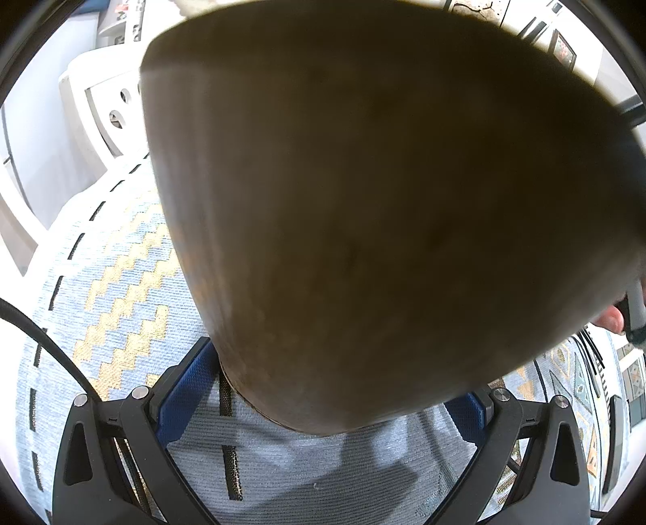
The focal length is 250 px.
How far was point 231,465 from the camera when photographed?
7.8 centimetres

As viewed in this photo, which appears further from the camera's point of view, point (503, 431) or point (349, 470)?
point (349, 470)

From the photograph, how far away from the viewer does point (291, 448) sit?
0.293 ft

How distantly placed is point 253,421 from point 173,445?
4.0cm

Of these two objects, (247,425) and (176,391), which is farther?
(247,425)

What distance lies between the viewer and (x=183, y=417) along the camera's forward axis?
70mm

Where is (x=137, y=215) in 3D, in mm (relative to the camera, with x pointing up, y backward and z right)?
(42, -150, -139)

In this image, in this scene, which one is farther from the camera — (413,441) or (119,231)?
(119,231)

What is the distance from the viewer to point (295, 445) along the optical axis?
0.091m

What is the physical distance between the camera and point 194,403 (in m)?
0.080

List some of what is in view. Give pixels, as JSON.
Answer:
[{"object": "holder cup", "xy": [363, 202]}]

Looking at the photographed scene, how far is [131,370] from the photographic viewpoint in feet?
0.294

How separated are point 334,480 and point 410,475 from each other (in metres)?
0.039

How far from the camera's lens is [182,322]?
115 millimetres

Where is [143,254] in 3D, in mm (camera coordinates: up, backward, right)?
(10, -132, -114)

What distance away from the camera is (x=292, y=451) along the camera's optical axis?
0.088 m

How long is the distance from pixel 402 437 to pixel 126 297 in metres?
0.169

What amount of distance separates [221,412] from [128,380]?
0.051 metres
